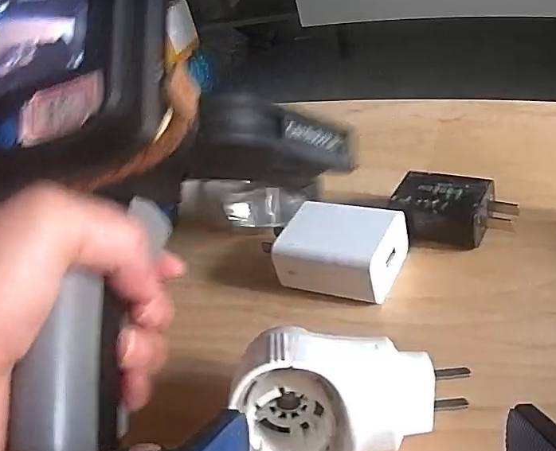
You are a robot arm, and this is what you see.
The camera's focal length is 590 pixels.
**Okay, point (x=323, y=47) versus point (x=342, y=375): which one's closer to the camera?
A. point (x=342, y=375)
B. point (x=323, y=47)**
A

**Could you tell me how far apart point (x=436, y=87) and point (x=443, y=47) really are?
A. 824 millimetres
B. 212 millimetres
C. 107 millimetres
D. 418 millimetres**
B

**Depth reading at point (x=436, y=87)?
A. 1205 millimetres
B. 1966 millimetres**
A

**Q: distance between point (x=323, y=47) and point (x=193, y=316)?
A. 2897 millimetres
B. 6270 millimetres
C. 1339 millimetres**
C

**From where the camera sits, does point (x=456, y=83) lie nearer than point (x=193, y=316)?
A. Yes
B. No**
B

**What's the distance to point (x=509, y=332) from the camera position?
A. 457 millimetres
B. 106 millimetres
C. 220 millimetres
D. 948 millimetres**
C

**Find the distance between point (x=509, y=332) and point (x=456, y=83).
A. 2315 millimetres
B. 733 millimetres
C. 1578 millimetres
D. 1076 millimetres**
D

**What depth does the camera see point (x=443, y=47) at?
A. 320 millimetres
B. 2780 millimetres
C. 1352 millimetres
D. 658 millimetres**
C

